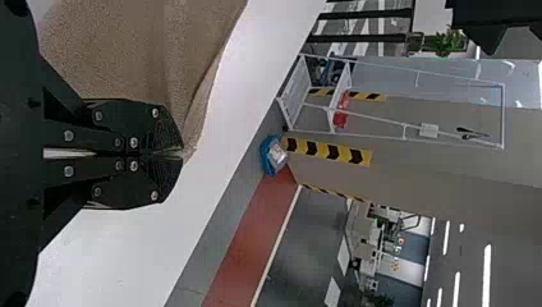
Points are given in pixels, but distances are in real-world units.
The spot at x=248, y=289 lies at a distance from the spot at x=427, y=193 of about 1.78 meters.
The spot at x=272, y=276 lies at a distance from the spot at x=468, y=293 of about 5.40 meters.
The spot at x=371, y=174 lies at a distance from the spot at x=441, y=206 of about 0.64 meters.
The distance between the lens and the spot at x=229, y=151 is 0.49 meters.
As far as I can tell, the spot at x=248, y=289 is 2.57 meters from the camera.
